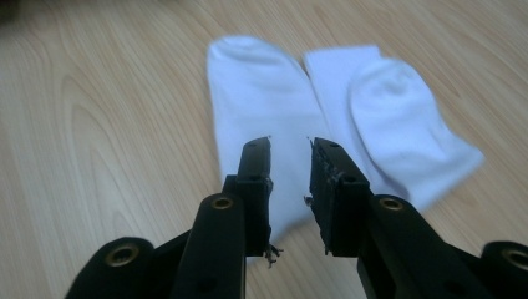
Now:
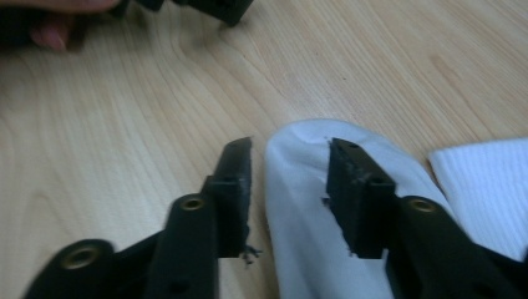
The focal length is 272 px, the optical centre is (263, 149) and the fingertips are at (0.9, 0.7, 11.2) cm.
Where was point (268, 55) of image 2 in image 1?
[212, 2]
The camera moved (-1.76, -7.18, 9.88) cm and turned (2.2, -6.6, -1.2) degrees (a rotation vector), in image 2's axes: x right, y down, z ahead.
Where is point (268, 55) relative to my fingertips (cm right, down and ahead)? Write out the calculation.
Same point in image 1: (212, 2)
Lens distortion: small
With the camera's turn undone = (212, 2) rotated by (-2.2, 6.6, 1.2) degrees = (247, 16)
Parallax in y = 16 - 55 = -39 px
Pixels from centre = 16 - 149 = -133 px
Depth = (focal length × move down - pixels from centre × move ahead) / parallax = (272 × (-7.18) - (-133) × 9.88) / (-39) = (-1952.96 - (-1314.04)) / (-39) = -638.92 / (-39) = 16.4 cm
Right of the camera = (x - centre x) × depth / focal length = (268 - 263) × 16.4 / 272 = 0.3 cm
Down from the camera = (y - centre y) × depth / focal length = (55 - 149) × 16.4 / 272 = -5.7 cm
Offset = (right, down, depth) - fingertips = (0.3, -5.7, 16.4) - (0.9, 0.7, 11.2) = (-0.6, -6.4, 5.2) cm
Between the fingers? no
